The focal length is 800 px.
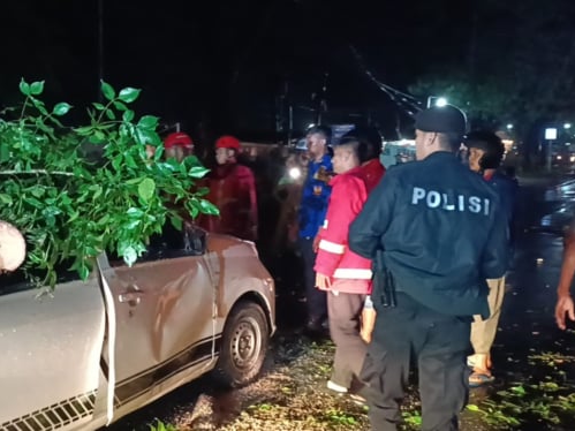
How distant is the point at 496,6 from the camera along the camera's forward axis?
3378cm

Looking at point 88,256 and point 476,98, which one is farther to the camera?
point 476,98

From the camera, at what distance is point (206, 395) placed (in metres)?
5.52

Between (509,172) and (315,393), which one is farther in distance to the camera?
(509,172)

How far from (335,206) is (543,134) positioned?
51270 mm

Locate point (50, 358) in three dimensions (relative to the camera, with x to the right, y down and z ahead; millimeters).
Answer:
(-1066, 645, 3573)

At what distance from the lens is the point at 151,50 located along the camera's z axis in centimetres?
1445

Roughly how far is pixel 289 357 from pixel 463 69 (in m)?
29.9

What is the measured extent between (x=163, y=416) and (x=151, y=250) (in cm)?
120

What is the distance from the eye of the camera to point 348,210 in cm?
495

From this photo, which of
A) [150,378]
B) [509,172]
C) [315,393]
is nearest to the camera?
[150,378]

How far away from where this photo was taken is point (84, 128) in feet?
12.0

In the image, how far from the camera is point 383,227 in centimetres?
377

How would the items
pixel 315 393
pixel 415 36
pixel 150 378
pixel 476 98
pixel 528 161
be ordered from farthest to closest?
pixel 528 161
pixel 476 98
pixel 415 36
pixel 315 393
pixel 150 378

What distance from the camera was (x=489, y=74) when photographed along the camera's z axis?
36232mm

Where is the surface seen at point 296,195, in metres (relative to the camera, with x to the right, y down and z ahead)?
(0.12, -0.26, 10.51)

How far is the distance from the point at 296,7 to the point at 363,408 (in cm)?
1370

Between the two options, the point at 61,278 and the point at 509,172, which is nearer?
the point at 61,278

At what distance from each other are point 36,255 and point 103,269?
51 centimetres

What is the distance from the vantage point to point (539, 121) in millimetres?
48280

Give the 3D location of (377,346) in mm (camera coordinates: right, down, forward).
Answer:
(433, 631, 3903)

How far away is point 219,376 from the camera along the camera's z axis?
554 centimetres

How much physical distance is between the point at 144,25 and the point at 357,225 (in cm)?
1158
